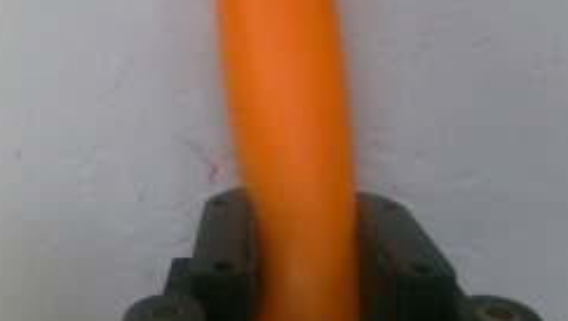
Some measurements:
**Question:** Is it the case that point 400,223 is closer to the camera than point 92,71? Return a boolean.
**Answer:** true

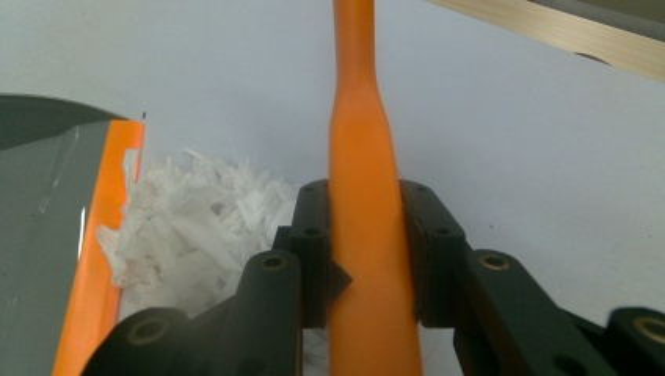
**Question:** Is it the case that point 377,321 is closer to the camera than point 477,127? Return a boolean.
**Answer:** true

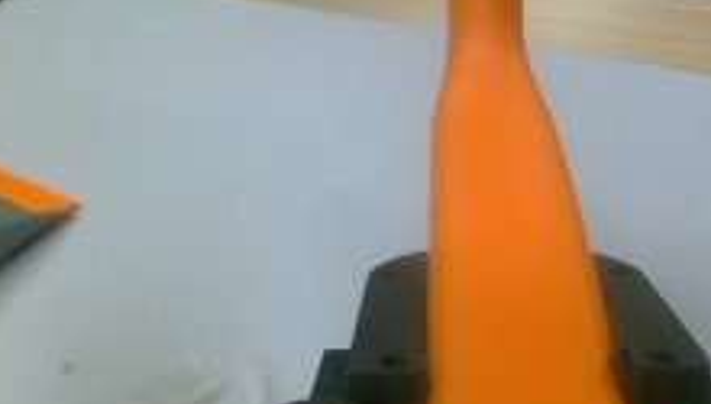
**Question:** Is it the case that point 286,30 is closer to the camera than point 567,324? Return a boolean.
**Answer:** false

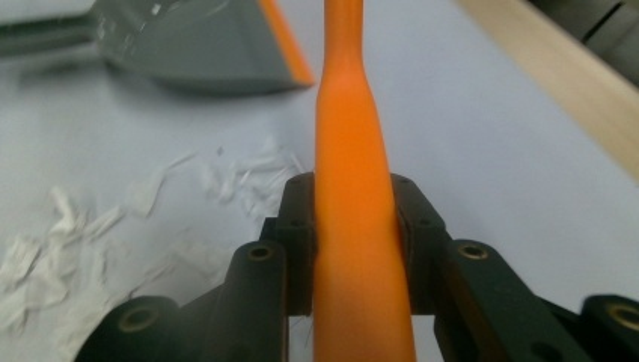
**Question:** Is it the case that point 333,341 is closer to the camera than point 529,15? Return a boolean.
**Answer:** true

